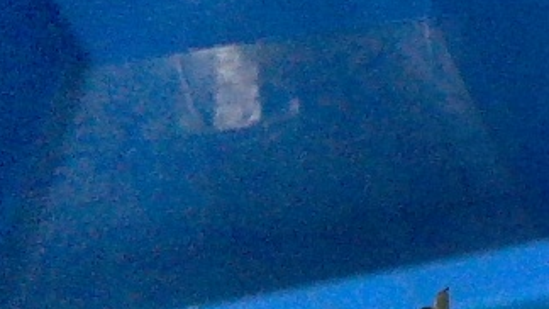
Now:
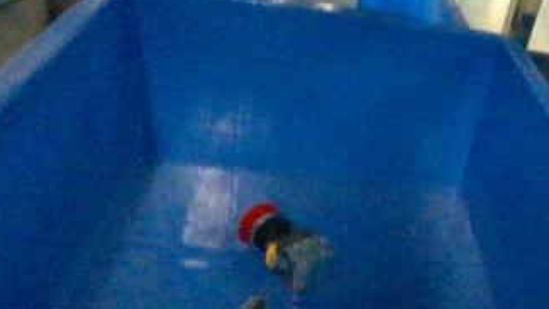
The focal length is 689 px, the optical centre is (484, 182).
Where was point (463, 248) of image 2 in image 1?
[444, 78]
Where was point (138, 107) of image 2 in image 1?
[38, 3]
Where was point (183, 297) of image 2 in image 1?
[139, 198]
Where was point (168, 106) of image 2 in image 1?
out of view
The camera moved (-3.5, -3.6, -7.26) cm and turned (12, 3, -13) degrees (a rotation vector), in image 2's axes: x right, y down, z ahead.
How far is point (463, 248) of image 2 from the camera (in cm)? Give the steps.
In image 1: (444, 78)
Lens distortion: small
Corrected for the turn = (444, 78) rotated by (-12, -3, 13) degrees = (416, 211)
Parallax in x = 416 − 463 = -47 px
Pixels from centre = 416 − 484 = -68 px
Depth = (focal length × move right − pixels from centre × move ahead) / parallax = (689 × (-3.5) − (-68) × (-7.26)) / (-47) = (-2411.5 − 493.68) / (-47) = -2905.18 / (-47) = 61.8 cm
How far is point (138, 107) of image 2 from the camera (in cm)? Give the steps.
In image 1: (38, 3)
Lens distortion: small
Corrected for the turn = (38, 3) rotated by (-12, -3, 13) degrees = (43, 49)
Parallax in x = 43 − 138 = -95 px
Pixels from centre = 43 − 484 = -441 px
Depth = (focal length × move right − pixels from centre × move ahead) / parallax = (689 × (-3.5) − (-441) × (-7.26)) / (-95) = (-2411.5 − 3201.66) / (-95) = -5613.16 / (-95) = 59.1 cm
